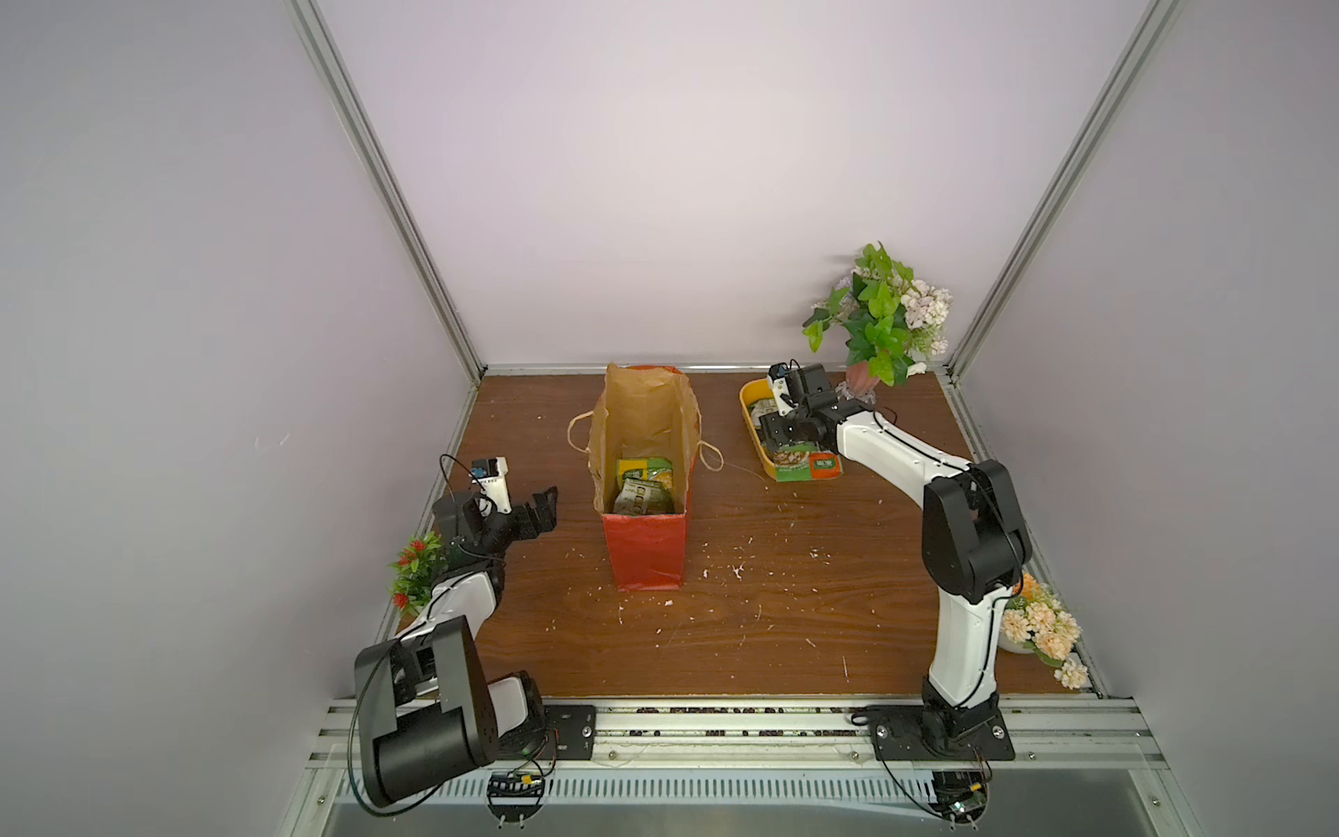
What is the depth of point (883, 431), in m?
0.657
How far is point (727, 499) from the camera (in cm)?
101.2
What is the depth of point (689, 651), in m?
0.831
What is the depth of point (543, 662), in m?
0.828
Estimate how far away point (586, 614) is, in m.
0.871
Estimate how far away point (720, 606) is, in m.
0.872
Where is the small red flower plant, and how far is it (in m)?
(420, 563), 0.757 m
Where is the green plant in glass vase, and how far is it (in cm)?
(881, 307), 88.8 cm
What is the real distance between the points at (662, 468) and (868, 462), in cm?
47.4
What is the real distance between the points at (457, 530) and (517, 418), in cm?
50.6
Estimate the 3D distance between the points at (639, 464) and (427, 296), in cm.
57.2
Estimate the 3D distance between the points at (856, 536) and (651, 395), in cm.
47.2
